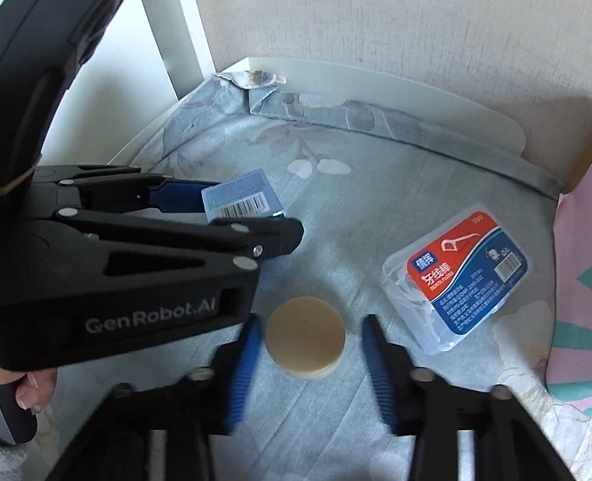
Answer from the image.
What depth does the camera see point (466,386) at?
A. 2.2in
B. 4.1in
B. 4.1in
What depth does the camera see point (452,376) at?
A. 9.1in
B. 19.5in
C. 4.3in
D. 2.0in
C. 4.3in
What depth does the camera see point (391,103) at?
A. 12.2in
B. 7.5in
B. 7.5in
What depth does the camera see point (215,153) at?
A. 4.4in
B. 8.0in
B. 8.0in
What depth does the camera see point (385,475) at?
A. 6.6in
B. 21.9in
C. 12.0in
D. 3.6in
D. 3.6in
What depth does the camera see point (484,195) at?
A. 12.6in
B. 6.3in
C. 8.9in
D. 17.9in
B. 6.3in
